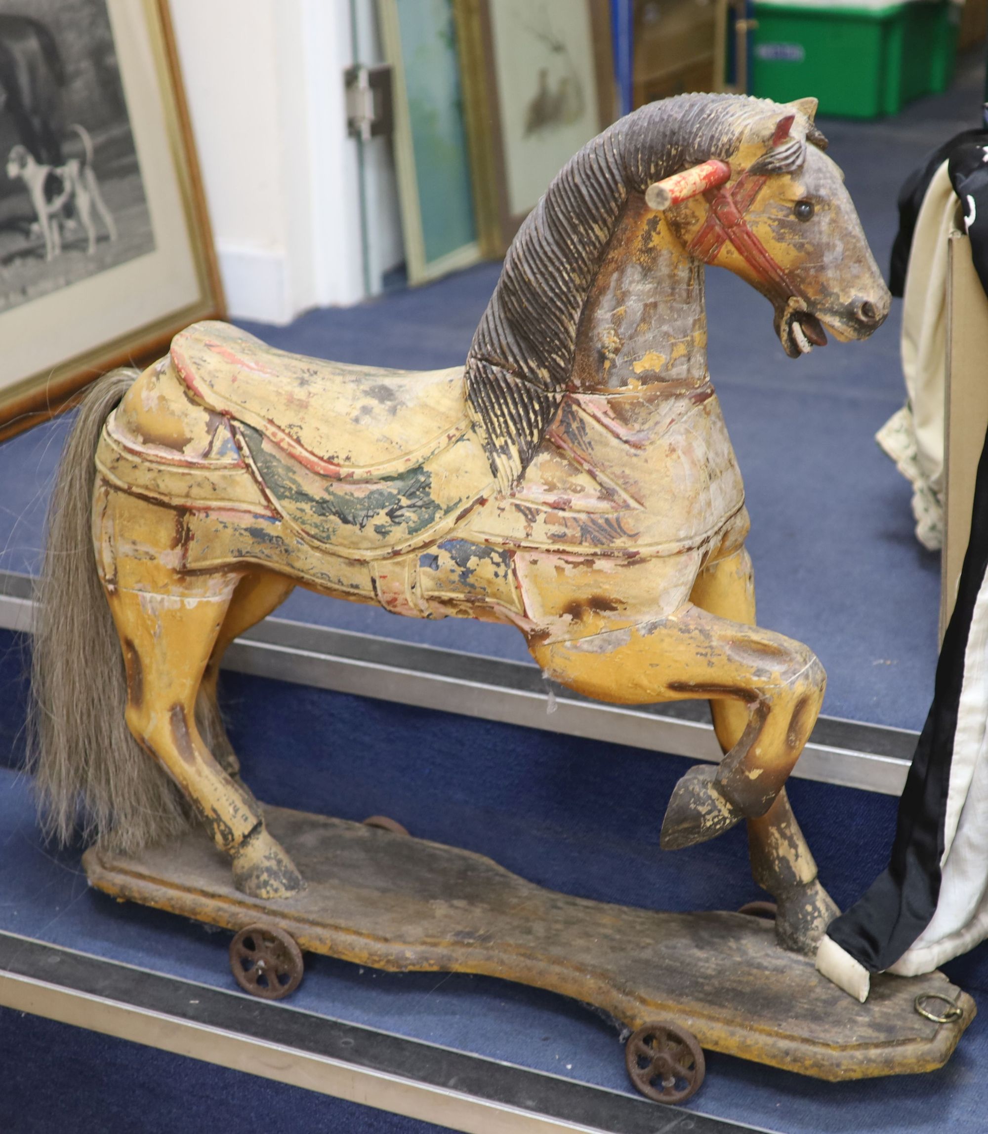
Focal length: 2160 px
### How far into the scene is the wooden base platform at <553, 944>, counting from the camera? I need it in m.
2.09 meters.

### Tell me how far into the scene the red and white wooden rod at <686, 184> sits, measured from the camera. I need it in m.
Approximately 1.70 meters.

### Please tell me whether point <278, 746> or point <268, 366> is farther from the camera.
Point <278, 746> lies farther out.

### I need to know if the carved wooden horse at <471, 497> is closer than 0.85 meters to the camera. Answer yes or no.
no

